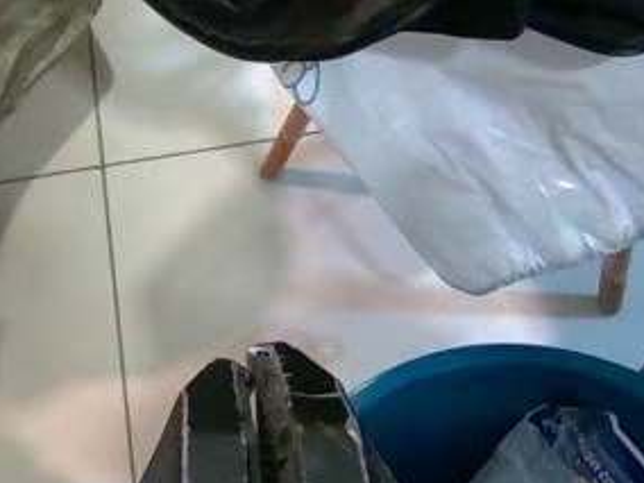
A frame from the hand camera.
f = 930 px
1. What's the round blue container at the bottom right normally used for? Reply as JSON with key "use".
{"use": "holding trash or other loose items"}
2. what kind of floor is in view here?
It's a pale tiled floor with thin dark grout lines.
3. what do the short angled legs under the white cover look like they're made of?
They look like they're made of wood.
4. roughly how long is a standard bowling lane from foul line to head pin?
It's about 18.3 m, or 60 feet.
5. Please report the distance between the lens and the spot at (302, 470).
0.077 m
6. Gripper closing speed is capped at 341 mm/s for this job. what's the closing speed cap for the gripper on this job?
341 mm/s
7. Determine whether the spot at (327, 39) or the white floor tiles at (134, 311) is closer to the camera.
the spot at (327, 39)
